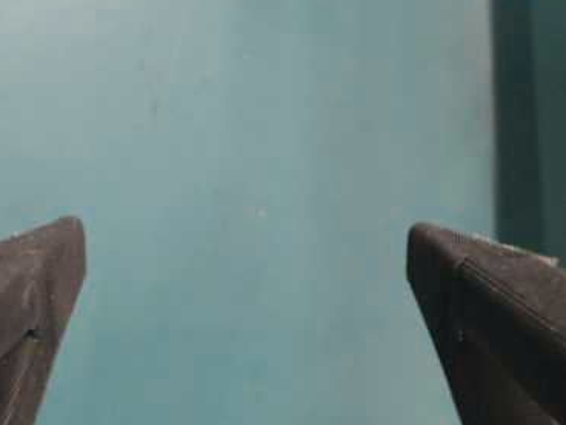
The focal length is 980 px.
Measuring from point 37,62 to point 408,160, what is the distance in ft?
0.365

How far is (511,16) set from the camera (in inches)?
12.36

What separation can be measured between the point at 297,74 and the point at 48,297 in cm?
16.2

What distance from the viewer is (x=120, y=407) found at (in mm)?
243

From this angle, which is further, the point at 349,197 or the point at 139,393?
the point at 349,197

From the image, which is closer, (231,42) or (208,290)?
(208,290)

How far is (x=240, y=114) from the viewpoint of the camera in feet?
0.931

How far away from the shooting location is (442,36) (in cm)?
30.7

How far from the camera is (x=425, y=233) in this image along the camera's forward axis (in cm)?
16.0

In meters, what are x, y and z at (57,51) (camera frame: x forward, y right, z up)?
(0.284, -0.066, 0.047)

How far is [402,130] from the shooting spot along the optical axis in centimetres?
29.0

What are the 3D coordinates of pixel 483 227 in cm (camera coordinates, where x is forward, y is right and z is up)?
(28.0, 5.6, -0.4)

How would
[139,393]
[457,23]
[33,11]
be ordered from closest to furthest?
1. [139,393]
2. [33,11]
3. [457,23]

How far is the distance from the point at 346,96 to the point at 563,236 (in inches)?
2.91

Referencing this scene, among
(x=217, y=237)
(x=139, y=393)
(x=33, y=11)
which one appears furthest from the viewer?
(x=33, y=11)

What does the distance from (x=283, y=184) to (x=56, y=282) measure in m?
0.133

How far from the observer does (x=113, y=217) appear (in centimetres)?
26.4

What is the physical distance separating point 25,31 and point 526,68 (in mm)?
153

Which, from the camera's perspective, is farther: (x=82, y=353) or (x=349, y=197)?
(x=349, y=197)

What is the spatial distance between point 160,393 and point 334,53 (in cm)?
11.7

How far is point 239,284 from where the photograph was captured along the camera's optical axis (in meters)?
0.261

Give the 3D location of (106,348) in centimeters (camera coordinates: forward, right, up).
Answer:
(24.8, -4.5, -3.5)

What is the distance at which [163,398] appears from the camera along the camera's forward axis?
24.5cm
